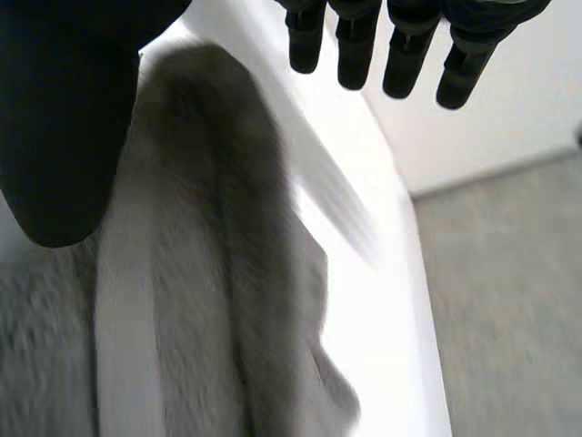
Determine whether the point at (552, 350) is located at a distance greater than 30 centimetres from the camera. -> Yes
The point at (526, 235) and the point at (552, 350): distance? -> 22.6 centimetres
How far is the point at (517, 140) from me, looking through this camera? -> 74.7 centimetres
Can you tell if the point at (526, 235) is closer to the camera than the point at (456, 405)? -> No
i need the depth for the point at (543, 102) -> 67.6 centimetres
